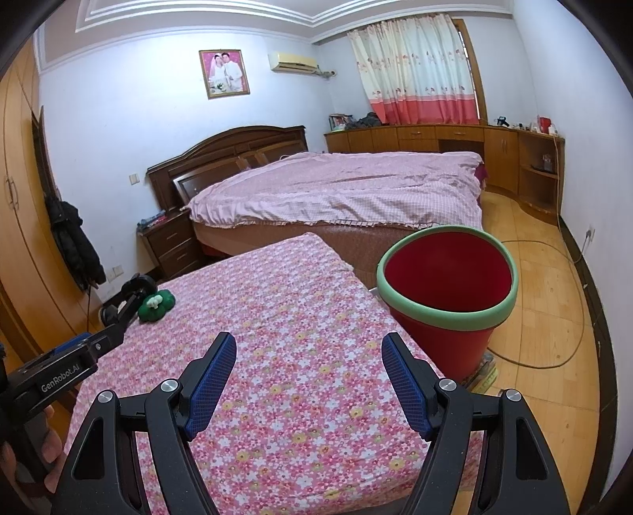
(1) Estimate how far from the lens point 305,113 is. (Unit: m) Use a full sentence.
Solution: Measured from the camera, point 305,113 is 2.94 m away.
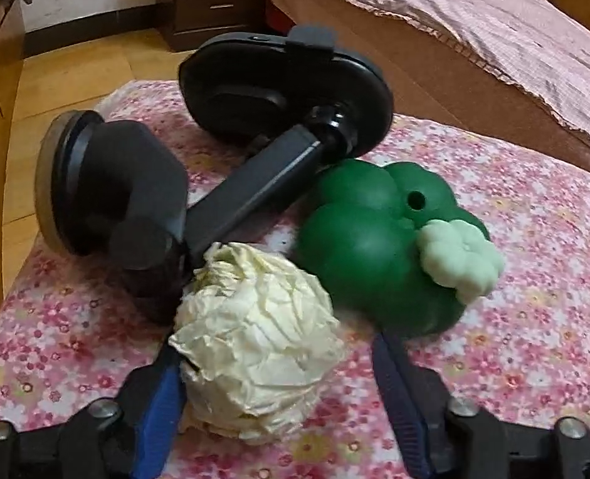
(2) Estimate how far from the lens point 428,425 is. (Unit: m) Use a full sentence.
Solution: Measured from the camera, point 428,425 is 0.07 m away.
